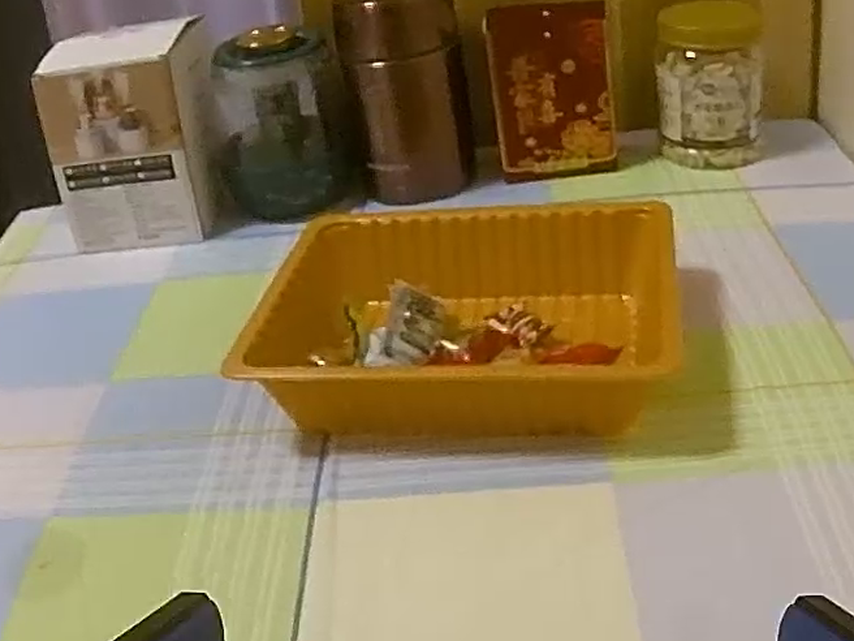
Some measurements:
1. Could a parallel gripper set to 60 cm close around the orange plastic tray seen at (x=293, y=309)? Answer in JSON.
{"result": true}
